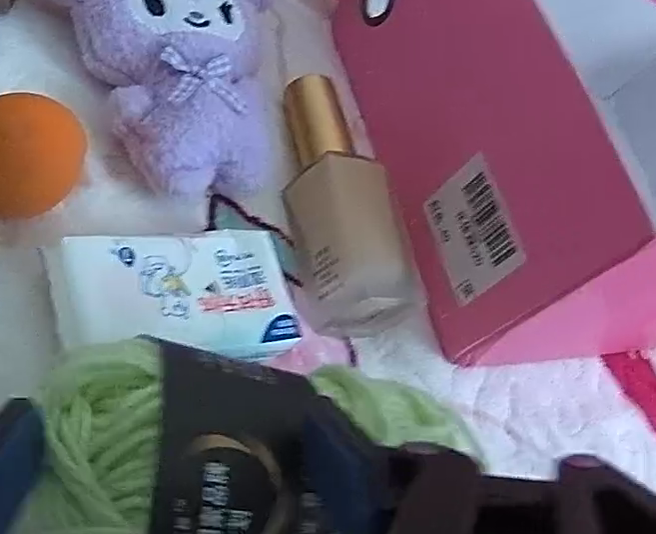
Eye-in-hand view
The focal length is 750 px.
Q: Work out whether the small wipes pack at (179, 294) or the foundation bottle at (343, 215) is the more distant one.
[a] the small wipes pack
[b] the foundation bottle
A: [b] the foundation bottle
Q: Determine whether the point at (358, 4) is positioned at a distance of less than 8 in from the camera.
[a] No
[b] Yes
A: [a] No
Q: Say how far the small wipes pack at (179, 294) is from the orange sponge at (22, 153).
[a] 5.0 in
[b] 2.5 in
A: [b] 2.5 in
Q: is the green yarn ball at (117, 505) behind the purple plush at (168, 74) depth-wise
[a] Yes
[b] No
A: [b] No
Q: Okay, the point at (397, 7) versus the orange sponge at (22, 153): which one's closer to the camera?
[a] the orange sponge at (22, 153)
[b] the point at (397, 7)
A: [a] the orange sponge at (22, 153)
